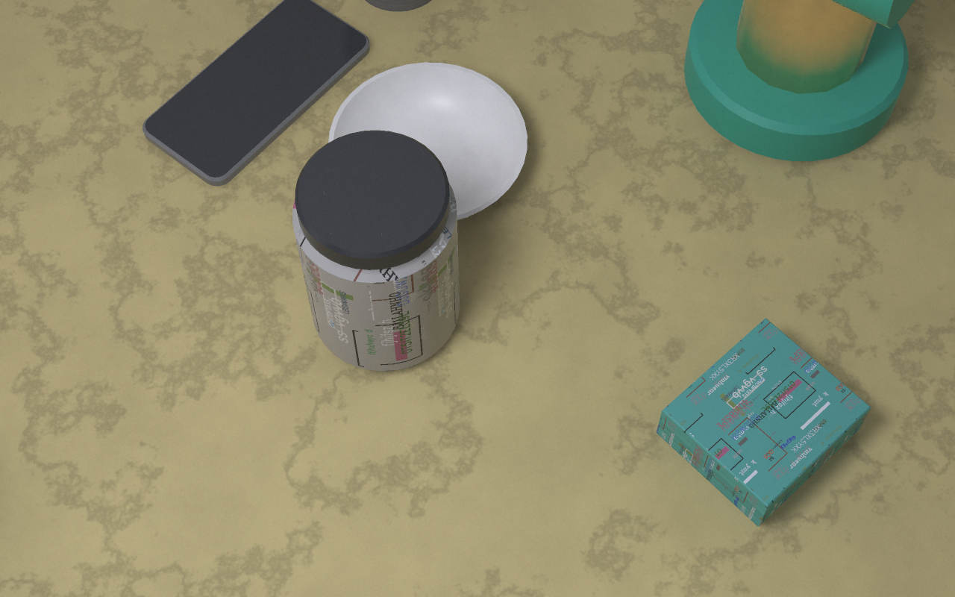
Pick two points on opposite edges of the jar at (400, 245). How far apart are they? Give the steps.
True span ≈ 8.2 cm
Endpoints: (302, 267), (457, 233)
Apparent span = √((457 - 302)² + (267 - 233)²) = 159 px
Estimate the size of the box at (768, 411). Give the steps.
True span ≈ 8.9 cm
Endpoints: (703, 475), (819, 363)
Apparent span = √((819 - 703)² + (475 - 363)²) = 161 px
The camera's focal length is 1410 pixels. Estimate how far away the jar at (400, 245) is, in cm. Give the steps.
Depth = focal length × true span / apparent span = 1410 × 8.2 / 159 = 72.7 cm
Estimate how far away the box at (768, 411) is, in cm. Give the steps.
Depth = focal length × true span / apparent span = 1410 × 8.9 / 161 = 77.9 cm
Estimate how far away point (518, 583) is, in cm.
74.6
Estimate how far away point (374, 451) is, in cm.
78.4
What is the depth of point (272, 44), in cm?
91.8
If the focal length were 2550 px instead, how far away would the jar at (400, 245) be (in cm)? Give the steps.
Depth = focal length × true span / apparent span = 2550 × 8.2 / 159 = 131.5 cm
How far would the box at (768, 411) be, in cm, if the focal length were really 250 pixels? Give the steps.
Depth = focal length × true span / apparent span = 250 × 8.9 / 161 = 13.8 cm
